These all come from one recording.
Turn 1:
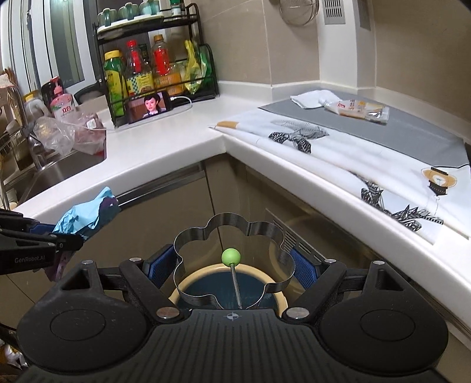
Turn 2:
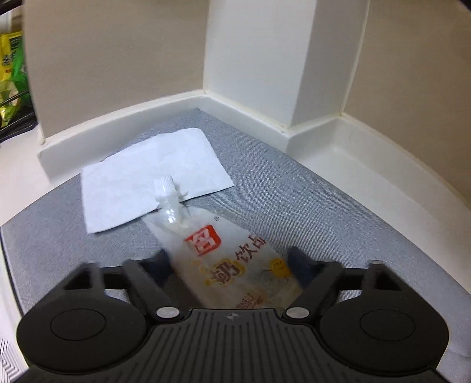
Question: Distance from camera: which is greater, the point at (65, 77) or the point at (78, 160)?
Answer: The point at (78, 160).

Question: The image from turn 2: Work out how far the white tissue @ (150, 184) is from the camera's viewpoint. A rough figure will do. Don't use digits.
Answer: Nineteen centimetres.

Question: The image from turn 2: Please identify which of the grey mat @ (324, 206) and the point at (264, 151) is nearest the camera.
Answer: The grey mat @ (324, 206).

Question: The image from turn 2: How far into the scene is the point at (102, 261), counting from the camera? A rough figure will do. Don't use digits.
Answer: Fourteen centimetres.

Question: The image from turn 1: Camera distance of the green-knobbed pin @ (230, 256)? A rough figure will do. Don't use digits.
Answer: Fourteen centimetres.

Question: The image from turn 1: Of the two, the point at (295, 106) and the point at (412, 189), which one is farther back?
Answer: The point at (295, 106).

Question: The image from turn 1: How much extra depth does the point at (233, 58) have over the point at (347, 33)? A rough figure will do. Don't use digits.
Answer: Nineteen centimetres.

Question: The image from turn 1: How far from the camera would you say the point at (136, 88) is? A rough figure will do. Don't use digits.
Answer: Sixty-six centimetres.

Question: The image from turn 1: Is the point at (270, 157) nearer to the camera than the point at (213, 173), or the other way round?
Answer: The point at (270, 157).

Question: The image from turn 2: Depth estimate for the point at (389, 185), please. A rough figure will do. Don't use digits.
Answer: Twenty-eight centimetres.

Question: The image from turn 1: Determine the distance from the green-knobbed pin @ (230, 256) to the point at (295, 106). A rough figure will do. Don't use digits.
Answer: Fifty-two centimetres.

